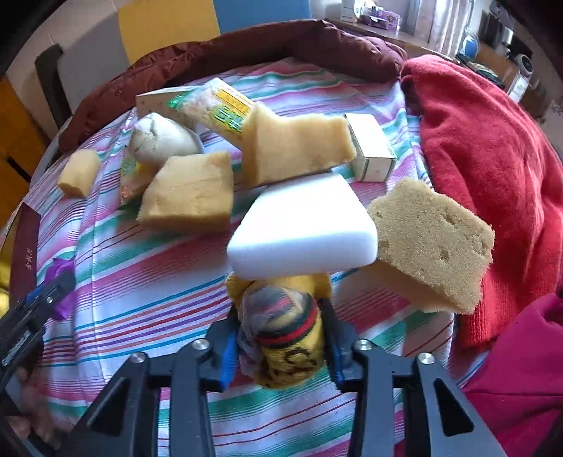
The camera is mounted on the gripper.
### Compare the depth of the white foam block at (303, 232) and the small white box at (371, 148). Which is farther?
The small white box

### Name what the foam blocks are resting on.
A striped cloth

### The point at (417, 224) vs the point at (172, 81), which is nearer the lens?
The point at (417, 224)

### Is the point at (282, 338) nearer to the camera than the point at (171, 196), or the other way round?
The point at (282, 338)

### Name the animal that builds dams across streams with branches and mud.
Beaver

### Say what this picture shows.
A black gripper reaches toward a yellow plush toy among foam blocks and small packages on a striped cloth.

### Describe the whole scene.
A multicoloured striped cloth is spread out with tan and white blocks, a yellow plush toy, small boxes and a shiny packet on it. Red and magenta fabric lies along the right side, and dark brown fabric is bunched at the far edge. Black gripper fingers come in from the bottom on either side of the plush toy.

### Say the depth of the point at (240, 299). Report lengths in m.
0.100 metres

